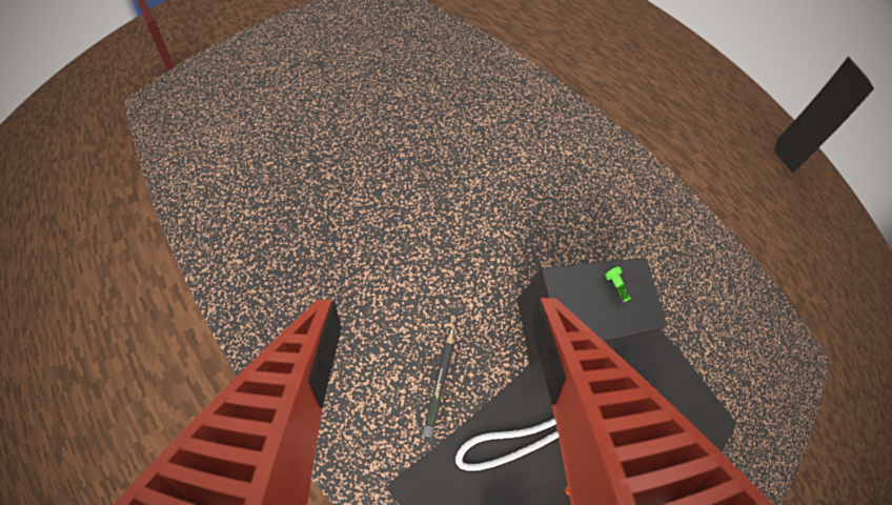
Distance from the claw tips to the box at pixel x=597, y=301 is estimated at 24.0 cm.
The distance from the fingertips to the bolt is 25.0 cm.
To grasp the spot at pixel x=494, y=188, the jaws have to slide right.
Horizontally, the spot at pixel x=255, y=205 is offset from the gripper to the left.
